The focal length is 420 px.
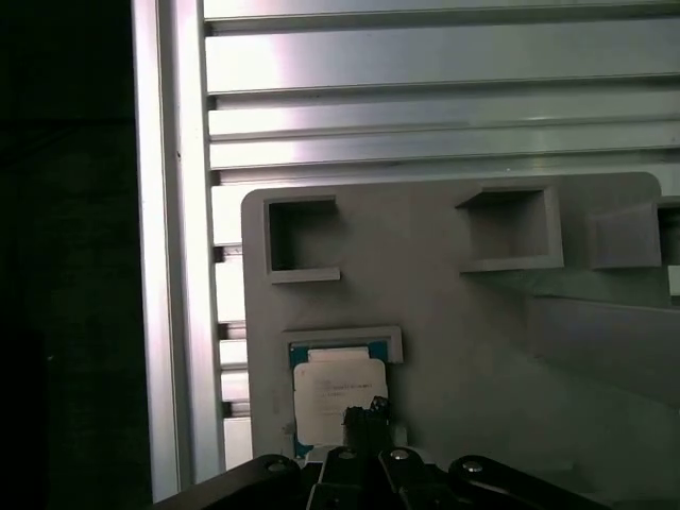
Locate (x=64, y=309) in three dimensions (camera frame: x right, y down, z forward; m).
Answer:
(-0.689, 0.123, 1.046)

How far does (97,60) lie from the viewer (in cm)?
105.5

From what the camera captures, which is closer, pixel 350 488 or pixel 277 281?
pixel 350 488

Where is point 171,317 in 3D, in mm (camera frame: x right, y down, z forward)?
(-86, 29, 216)

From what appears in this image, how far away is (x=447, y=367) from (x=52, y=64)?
4.182 feet

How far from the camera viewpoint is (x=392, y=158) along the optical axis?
0.726 ft

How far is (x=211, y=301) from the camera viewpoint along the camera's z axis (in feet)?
0.71

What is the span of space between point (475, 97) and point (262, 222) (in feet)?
0.45

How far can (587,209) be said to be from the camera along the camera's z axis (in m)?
0.22

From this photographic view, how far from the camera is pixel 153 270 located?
21.6 centimetres

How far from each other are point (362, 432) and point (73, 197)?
3.805 ft

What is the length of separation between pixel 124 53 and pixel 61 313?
677mm

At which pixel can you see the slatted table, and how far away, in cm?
(425, 96), 22.3 cm

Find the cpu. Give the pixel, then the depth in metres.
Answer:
(338, 388), 0.195 metres

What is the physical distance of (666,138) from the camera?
22.5 cm

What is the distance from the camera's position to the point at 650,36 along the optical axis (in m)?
0.23

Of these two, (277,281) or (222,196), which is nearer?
(277,281)

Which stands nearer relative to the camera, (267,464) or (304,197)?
(267,464)

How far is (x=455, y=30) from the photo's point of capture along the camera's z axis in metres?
0.22
